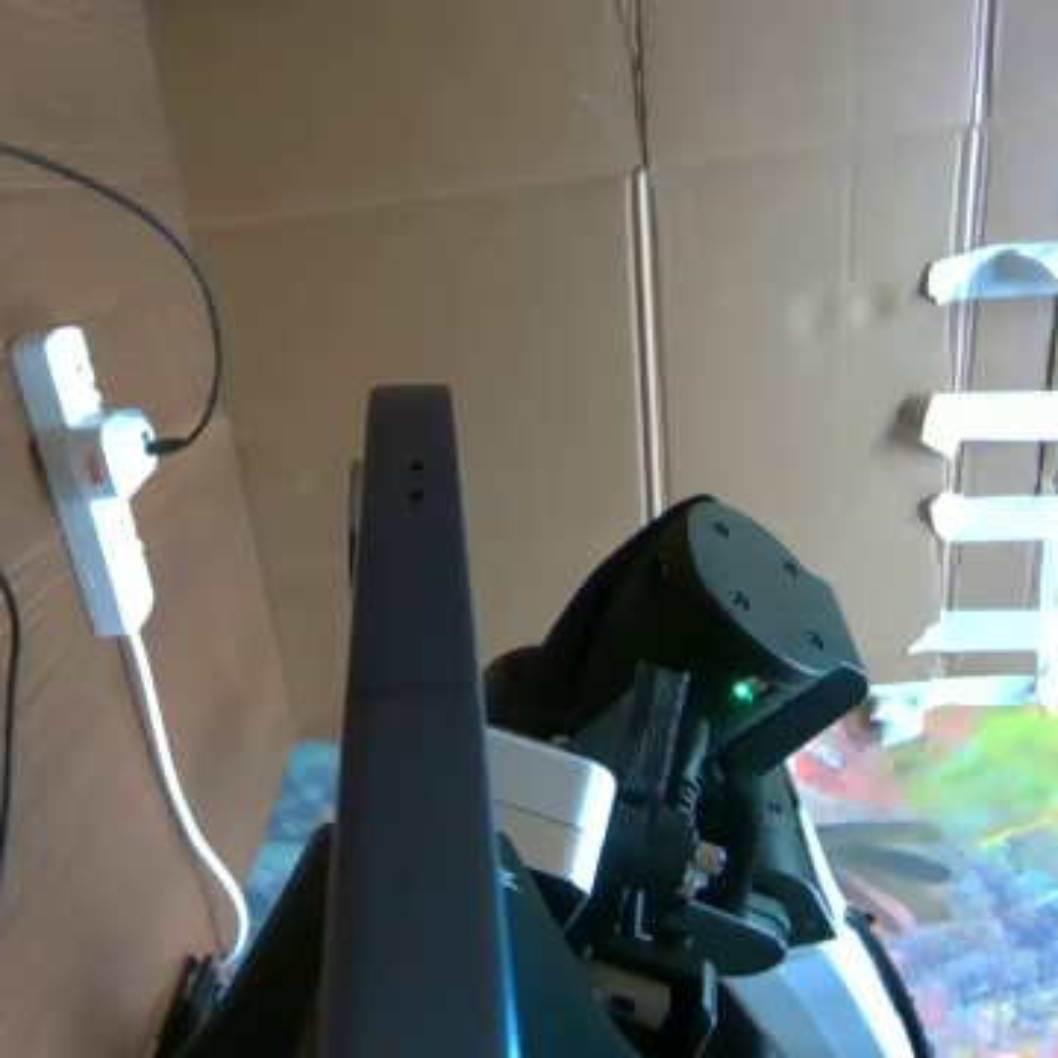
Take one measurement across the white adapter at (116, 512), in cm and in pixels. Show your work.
True span ≈ 20.0 cm
Edges: (62, 328), (146, 613)
Span in pixels = √((146 - 62)² + (613 - 328)²) = 297 px
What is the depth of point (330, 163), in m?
0.902
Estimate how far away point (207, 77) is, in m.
0.882
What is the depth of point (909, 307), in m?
0.908
